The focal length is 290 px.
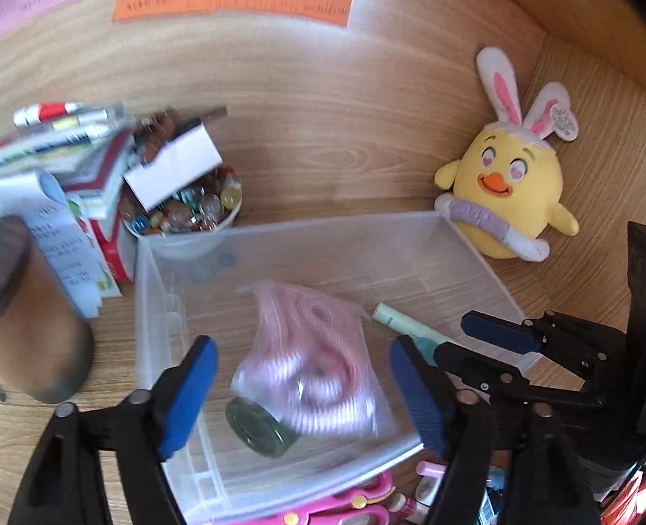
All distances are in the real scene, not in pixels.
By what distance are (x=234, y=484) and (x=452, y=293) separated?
246 millimetres

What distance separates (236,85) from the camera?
216mm

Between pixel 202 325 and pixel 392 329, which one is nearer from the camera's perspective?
pixel 202 325

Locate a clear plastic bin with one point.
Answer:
(480,263)

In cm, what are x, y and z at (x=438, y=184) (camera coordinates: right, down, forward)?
(16.9, -11.3, 37.9)

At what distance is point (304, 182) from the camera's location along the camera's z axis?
0.324 m

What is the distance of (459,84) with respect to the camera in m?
0.283

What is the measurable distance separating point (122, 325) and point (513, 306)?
31.9cm

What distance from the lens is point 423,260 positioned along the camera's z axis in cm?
28.6

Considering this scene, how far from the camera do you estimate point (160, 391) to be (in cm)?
7.2

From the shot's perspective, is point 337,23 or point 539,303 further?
point 539,303

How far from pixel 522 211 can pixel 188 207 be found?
0.348 meters

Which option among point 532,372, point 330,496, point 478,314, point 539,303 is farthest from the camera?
point 539,303

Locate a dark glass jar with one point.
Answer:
(263,428)

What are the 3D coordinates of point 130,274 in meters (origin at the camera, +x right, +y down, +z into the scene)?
(-0.163, 0.009, 0.203)

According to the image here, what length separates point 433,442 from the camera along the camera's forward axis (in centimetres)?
6.9

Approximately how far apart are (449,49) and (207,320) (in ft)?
1.261

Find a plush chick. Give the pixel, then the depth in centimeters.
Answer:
[508,194], 27.7 centimeters

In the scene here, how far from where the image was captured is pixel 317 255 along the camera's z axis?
23.2 cm

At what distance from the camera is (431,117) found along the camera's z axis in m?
0.313
